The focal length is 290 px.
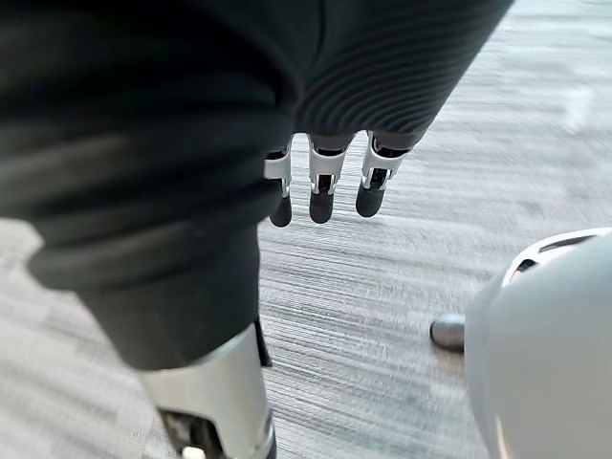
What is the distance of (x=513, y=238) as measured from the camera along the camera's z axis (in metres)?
0.510

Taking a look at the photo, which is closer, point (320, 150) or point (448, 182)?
point (320, 150)

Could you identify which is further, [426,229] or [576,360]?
[426,229]

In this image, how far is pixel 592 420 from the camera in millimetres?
127

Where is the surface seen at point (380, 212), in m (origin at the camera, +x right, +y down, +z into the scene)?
(0.165, -0.058, 0.589)

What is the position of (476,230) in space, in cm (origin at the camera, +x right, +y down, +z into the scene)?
(32.4, -1.9, 52.9)

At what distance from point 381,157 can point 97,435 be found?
2.644 ft

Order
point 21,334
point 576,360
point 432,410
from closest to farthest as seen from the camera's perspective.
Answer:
point 576,360
point 432,410
point 21,334

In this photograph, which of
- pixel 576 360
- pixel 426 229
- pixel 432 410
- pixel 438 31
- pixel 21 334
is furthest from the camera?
pixel 21 334

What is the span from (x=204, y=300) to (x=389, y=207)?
22.51 inches

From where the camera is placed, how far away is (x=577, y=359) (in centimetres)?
13.2

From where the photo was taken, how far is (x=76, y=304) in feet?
2.372

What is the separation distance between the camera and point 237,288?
6.4 cm

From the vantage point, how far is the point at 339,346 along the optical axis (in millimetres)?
534

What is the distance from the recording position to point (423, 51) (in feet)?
0.213

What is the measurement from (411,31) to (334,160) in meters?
0.087

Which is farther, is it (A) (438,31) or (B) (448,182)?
(B) (448,182)

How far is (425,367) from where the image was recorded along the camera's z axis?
0.487 m

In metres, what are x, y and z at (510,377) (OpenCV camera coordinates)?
(0.113, 0.073, 0.154)

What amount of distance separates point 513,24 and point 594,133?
307 mm

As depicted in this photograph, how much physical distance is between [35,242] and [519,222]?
3.927 ft

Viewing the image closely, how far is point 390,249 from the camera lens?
56.2 cm

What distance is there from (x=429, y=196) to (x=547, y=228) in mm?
198
